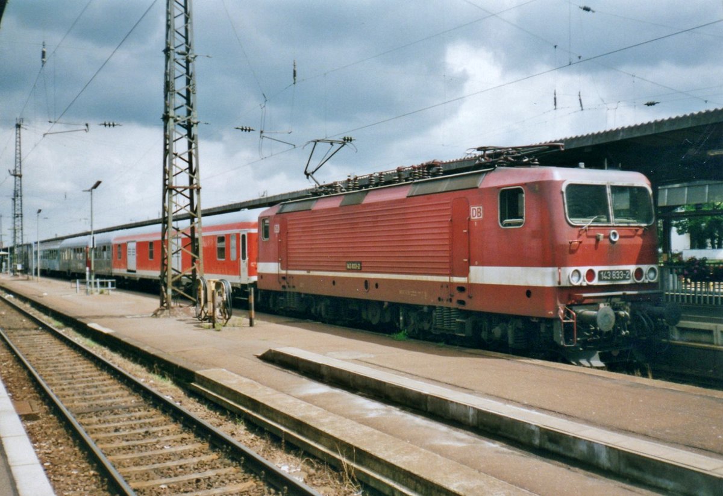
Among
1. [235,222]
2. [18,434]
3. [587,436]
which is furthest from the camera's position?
[235,222]

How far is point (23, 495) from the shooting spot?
5109 millimetres

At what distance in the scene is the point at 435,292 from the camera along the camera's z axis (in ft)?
39.4

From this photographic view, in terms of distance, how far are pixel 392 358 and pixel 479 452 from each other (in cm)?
473

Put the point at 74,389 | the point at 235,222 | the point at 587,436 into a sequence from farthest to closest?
1. the point at 235,222
2. the point at 74,389
3. the point at 587,436

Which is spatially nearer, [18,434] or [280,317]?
[18,434]

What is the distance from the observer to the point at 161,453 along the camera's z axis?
21.3ft

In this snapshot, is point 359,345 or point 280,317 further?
point 280,317

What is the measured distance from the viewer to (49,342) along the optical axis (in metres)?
15.3

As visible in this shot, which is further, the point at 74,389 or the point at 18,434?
the point at 74,389

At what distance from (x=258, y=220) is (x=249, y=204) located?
16.2 metres

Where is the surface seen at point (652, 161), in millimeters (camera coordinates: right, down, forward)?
(6106, -1818, 13219)

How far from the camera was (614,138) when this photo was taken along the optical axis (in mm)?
11945

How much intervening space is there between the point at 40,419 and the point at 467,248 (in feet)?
23.3

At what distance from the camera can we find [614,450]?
5.07 metres

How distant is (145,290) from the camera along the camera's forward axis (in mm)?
33281

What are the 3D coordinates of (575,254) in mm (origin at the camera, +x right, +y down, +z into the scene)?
(3324, 94, 9789)

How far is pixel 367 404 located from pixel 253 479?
2195 mm

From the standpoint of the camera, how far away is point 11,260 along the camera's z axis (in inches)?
2653

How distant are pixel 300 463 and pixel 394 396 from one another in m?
1.91

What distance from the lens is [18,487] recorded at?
17.3 feet

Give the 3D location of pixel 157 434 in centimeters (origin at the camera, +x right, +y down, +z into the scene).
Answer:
(-235, 214, 725)

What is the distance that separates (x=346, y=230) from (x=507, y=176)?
212 inches
